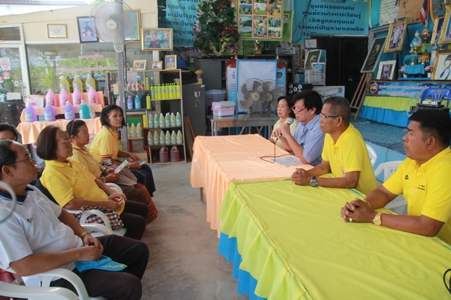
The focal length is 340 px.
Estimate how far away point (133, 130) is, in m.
5.38
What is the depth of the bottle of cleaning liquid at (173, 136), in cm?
549.6
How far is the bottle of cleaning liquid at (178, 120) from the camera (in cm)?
549.2
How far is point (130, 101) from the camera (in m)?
5.46
